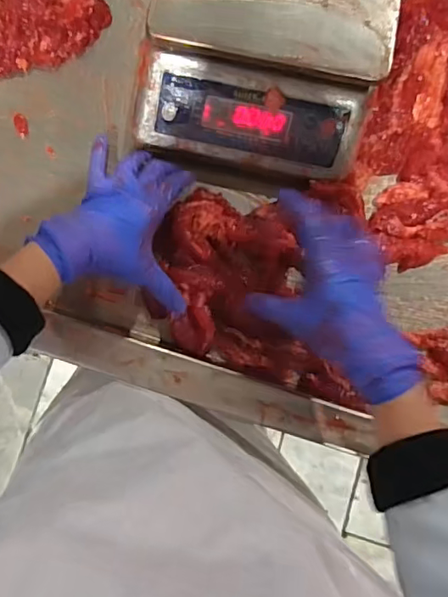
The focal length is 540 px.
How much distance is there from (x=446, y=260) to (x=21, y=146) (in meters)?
0.465

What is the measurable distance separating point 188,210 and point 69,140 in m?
0.158

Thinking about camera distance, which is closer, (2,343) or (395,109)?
(2,343)

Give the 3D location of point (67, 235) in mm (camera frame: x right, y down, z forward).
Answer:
(-127, -51, 421)

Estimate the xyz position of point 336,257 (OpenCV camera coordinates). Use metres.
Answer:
(0.091, -0.035, 0.449)

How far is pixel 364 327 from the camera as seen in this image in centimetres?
42.7

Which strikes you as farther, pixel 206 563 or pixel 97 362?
pixel 97 362

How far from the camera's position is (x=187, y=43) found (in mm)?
478

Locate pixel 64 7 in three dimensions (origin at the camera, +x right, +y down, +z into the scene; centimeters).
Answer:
(-16.8, -30.8, 53.2)

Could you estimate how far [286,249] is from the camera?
54.0cm

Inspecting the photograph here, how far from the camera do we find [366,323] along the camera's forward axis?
427 mm

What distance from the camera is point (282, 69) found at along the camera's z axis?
0.490 meters

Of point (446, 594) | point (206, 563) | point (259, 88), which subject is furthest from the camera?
point (259, 88)

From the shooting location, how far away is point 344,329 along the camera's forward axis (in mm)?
431

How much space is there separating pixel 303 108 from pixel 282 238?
0.414 ft

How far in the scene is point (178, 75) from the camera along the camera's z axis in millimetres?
492

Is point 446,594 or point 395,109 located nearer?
point 446,594

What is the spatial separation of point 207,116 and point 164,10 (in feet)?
0.340

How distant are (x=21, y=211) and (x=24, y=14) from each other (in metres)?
0.209

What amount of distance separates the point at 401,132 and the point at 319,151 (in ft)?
0.362

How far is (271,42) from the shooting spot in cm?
48.3

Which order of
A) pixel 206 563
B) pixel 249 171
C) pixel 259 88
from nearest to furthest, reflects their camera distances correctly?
pixel 206 563, pixel 259 88, pixel 249 171

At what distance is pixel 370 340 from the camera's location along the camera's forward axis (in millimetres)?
425
